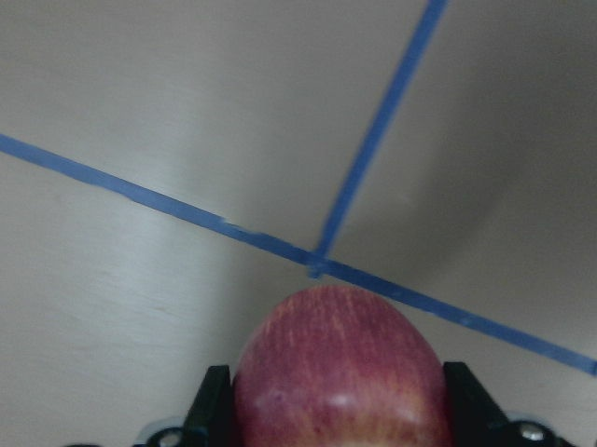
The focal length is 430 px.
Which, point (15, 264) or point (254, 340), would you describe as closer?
point (254, 340)

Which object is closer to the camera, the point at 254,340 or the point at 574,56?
the point at 254,340

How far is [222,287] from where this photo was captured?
0.27 meters

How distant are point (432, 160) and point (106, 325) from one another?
0.23m

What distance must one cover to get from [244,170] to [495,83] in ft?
0.50

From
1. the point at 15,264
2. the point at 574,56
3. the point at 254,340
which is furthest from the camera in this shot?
the point at 15,264

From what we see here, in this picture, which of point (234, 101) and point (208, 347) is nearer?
point (234, 101)

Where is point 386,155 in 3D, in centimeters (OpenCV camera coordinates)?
(5.0, -4.1, 25.3)

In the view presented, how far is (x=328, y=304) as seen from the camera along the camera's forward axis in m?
0.15

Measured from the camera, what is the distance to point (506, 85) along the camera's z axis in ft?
0.80

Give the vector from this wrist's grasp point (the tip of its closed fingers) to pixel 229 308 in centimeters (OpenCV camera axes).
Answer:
(-5.7, -0.5, 11.3)

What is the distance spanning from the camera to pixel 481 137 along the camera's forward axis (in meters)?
0.25

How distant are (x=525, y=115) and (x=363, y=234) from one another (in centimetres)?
11.5

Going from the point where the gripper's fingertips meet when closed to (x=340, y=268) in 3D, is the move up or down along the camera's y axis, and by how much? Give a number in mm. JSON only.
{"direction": "up", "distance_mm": 31}

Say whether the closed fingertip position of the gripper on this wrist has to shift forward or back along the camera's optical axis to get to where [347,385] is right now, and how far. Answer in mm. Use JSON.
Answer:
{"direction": "back", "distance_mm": 41}

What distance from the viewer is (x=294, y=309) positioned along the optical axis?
0.15 m

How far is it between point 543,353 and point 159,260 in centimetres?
25.2

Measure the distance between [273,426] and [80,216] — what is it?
0.20m

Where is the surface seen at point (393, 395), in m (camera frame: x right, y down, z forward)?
(0.025, 0.047, 0.120)

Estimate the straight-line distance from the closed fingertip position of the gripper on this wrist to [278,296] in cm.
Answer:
11.5

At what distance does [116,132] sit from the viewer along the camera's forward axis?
0.25 metres

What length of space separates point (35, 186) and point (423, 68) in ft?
0.78

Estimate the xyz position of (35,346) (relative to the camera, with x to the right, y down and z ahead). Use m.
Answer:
(-0.172, 0.079, 0.280)

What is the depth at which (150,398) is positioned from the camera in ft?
0.94

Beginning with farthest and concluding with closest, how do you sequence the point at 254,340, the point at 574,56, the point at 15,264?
the point at 15,264, the point at 574,56, the point at 254,340

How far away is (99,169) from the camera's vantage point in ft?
0.84

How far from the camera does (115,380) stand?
0.28 meters
